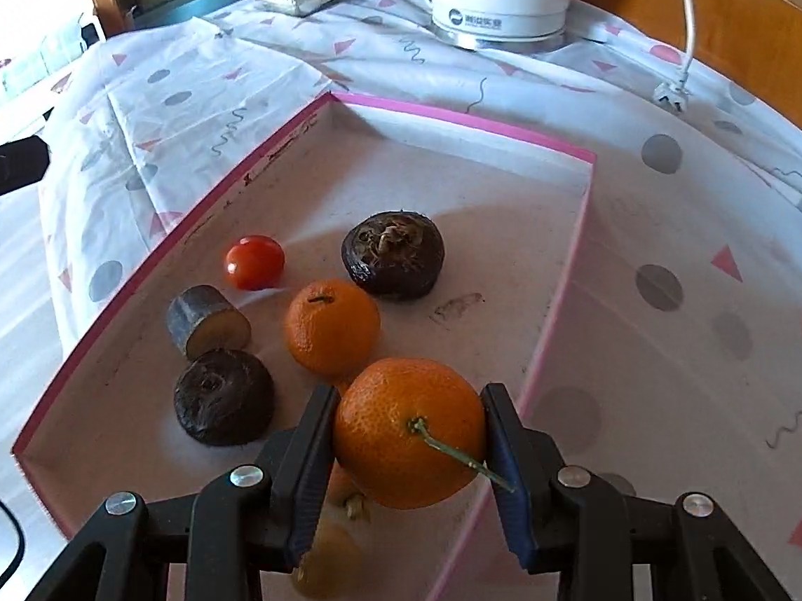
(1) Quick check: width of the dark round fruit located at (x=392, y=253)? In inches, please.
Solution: About 1.9 inches.
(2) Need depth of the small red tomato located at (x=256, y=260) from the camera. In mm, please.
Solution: About 196 millimeters.
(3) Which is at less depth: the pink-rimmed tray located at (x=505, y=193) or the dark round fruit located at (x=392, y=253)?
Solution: The dark round fruit.
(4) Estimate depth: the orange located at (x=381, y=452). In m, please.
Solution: About 0.091 meters.
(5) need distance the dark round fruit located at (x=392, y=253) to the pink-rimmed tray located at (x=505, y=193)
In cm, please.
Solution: About 9.3 centimeters.
